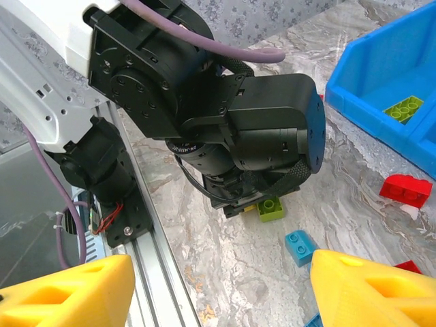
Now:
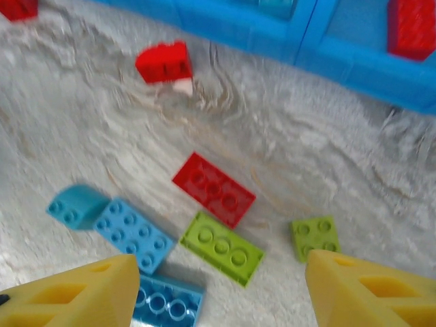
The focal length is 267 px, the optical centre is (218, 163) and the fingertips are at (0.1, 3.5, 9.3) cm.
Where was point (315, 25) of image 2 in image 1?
out of view
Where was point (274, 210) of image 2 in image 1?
out of view
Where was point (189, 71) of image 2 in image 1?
[420, 203]
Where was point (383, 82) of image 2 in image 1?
out of view
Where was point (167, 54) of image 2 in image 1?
[413, 185]
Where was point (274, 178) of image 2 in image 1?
out of view
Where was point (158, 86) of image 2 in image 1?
[388, 200]
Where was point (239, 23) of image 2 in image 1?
out of view
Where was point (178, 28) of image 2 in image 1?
[420, 171]
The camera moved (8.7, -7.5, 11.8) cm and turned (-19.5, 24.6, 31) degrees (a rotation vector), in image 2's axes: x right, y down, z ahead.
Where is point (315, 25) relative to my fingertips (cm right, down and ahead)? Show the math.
Same point in image 1: out of view, so can't triangulate
Estimated depth ≈ 18.8 cm
Right of the camera ≈ 6.9 cm
Down from the camera ≈ -9.9 cm
Offset = (right, down, depth) - fingertips = (6.9, -9.9, 18.8) - (0.1, 3.5, 9.3) = (6.8, -13.4, 9.5) cm
Is that point where the fingertips would close? no
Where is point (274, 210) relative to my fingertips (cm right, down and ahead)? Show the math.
Same point in image 1: out of view, so can't triangulate
Estimated depth ≈ 22.6 cm
Right of the camera = (x - centre x) · depth / focal length = (274 - 218) · 22.6 / 267 = 4.7 cm
Down from the camera = (y - centre y) · depth / focal length = (210 - 163) · 22.6 / 267 = 4.0 cm
Offset = (right, down, depth) - fingertips = (4.7, 4.0, 22.6) - (0.1, 3.5, 9.3) = (4.6, 0.5, 13.3) cm
Is that point where the fingertips would close? no
